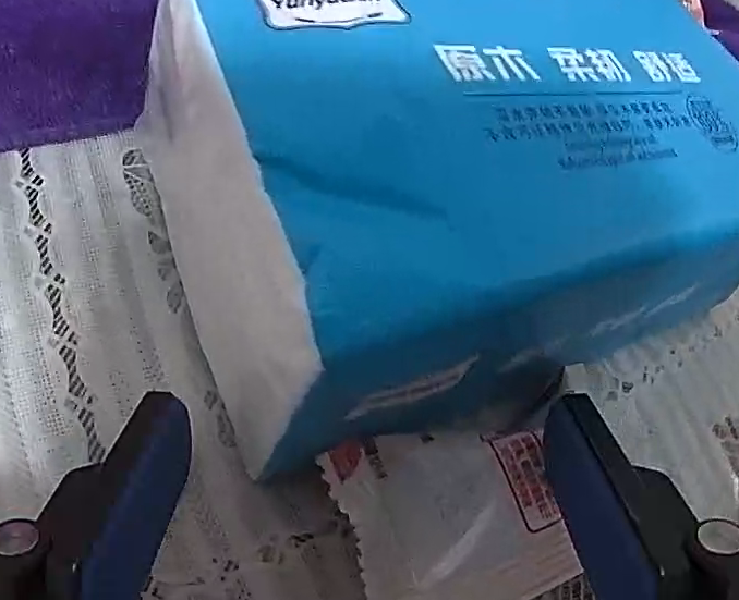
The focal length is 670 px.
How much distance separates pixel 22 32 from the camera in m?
0.117

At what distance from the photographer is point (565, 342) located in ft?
0.428

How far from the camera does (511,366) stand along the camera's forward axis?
0.126 meters

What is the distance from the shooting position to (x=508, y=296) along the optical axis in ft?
0.321

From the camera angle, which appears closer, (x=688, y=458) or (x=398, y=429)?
(x=398, y=429)

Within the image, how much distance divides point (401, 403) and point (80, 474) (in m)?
0.054

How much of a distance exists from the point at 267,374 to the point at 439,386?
30mm

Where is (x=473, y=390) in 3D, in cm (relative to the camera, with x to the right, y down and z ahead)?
(2.0, 1.7, 12.7)

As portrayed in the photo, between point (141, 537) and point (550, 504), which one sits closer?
point (141, 537)

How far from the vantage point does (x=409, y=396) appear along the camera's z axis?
0.112m

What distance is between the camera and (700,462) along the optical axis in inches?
6.44

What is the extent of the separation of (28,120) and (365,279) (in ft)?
0.321

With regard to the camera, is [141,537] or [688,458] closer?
[141,537]

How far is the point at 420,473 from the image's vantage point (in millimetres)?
121

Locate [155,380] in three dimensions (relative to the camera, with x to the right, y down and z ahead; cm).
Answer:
(-4.3, 1.7, 12.9)

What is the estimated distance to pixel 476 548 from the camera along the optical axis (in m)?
0.117

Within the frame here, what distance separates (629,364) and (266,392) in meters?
0.108
